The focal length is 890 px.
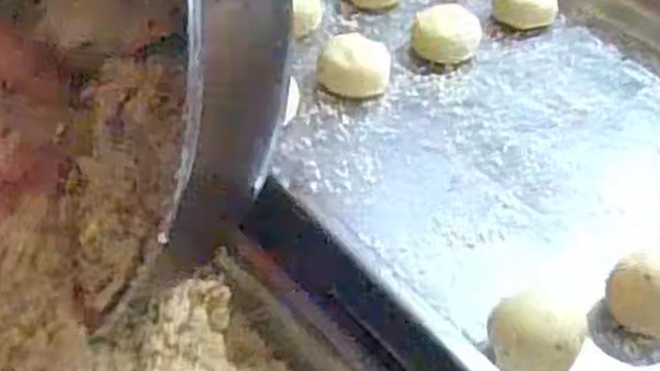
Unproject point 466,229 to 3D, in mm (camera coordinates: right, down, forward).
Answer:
(82, 26, 532)

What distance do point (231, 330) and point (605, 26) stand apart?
1.388ft

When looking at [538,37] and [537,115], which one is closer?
[537,115]

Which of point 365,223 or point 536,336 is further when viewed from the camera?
point 365,223

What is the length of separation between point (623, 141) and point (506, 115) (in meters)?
0.08

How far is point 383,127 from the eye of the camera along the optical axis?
0.61 m

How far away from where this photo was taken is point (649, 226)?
0.54 metres

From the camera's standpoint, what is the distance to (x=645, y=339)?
0.46 m

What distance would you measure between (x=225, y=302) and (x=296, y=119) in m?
0.17

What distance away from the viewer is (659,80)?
65.9 cm

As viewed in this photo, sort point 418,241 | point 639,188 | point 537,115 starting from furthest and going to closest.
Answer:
point 537,115 > point 639,188 > point 418,241

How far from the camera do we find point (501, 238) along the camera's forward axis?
1.736ft

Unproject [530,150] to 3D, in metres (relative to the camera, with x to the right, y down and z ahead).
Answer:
(0.135, -0.024, 0.599)

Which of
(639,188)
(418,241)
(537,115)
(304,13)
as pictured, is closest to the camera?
(418,241)

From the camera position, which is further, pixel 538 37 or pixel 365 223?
pixel 538 37

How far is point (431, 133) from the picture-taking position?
1.993 ft

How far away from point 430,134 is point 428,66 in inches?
3.50

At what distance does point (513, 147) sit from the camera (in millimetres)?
601

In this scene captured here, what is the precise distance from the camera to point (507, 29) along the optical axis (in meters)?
0.72

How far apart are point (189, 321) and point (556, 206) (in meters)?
0.24

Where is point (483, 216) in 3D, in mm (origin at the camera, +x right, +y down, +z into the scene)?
(94, 19, 543)

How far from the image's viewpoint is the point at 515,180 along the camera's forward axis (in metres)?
0.58

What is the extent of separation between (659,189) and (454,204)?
0.449 feet
